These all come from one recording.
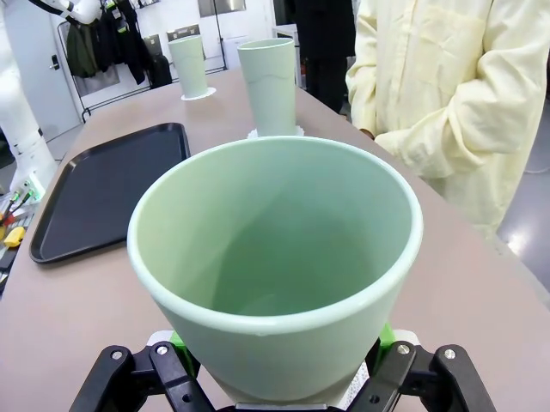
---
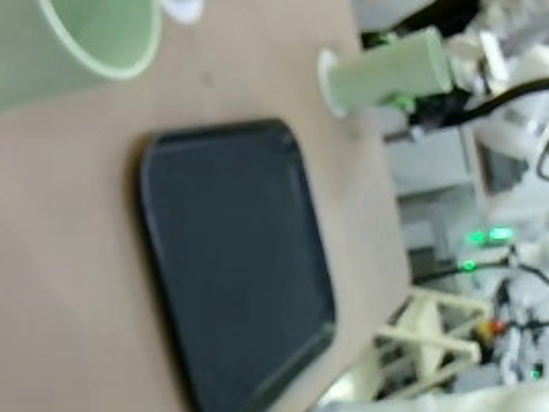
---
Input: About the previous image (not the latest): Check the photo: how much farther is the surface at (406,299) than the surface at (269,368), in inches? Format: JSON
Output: {"estimate_in": 6.2}
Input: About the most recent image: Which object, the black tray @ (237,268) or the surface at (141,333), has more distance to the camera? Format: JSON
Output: {"estimate": "black tray @ (237,268)"}
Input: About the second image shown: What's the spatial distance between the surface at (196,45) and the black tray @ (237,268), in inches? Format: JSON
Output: {"estimate_in": 8.7}
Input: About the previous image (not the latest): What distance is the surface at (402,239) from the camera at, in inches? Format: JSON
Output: {"estimate_in": 3.2}
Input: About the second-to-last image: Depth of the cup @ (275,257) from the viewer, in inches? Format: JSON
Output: {"estimate_in": 5.5}
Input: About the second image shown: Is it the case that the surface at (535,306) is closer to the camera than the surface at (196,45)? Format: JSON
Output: {"estimate": false}
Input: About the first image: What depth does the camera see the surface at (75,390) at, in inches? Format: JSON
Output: {"estimate_in": 8.4}
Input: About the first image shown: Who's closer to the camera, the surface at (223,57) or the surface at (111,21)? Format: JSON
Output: {"estimate": "surface at (111,21)"}
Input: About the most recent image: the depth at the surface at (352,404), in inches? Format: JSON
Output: {"estimate_in": 45.7}
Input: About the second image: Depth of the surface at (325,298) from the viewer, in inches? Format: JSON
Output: {"estimate_in": 34.7}
